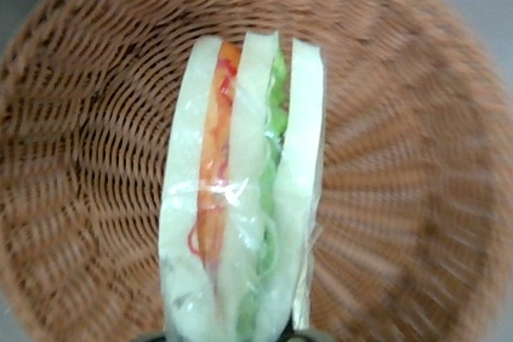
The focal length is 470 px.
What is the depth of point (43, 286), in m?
0.270
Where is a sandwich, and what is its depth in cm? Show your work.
Position in the image: (241, 186)
Endpoints: (160, 213), (313, 226)
Span in pixels = sqrt((313 - 160)^2 + (226 - 213)^2) = 154 px
Actual span ≈ 3.9 cm
Distance = focal length * actual span / span in pixels = 470 * 3.9 / 154 = 11.9 cm
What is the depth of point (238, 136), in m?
0.124
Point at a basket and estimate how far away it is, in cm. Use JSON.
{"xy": [422, 216], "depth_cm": 28.1}
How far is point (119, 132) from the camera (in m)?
0.281
